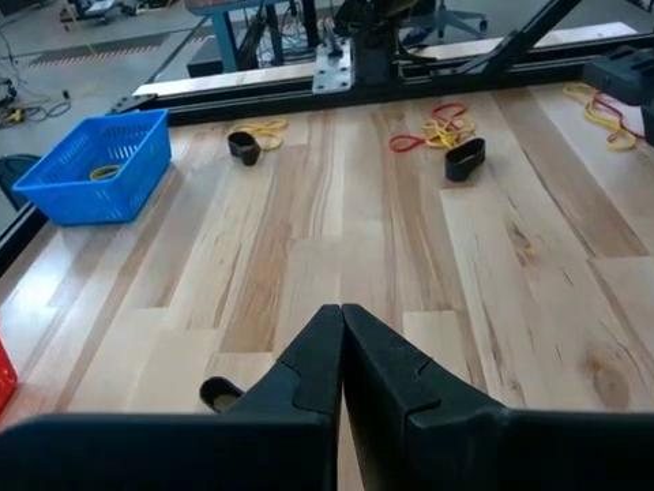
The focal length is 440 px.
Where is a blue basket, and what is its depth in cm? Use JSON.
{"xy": [112, 141], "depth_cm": 53.9}
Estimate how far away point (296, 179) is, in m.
0.458
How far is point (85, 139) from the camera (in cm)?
52.1
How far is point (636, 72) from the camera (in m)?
0.325
